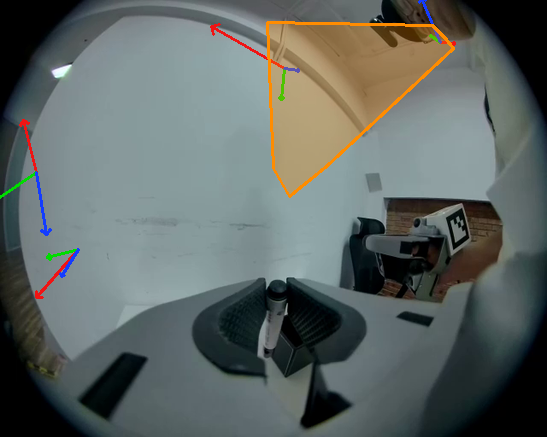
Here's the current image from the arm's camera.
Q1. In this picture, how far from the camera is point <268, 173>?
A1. about 49.9 cm

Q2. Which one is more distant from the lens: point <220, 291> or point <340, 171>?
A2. point <340, 171>

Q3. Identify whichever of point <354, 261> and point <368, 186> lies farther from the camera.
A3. point <368, 186>

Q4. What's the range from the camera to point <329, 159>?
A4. about 74.6 cm

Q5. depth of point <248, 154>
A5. about 44.4 cm

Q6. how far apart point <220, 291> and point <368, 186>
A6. about 162.8 cm

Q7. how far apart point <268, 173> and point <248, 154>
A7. about 10.6 cm

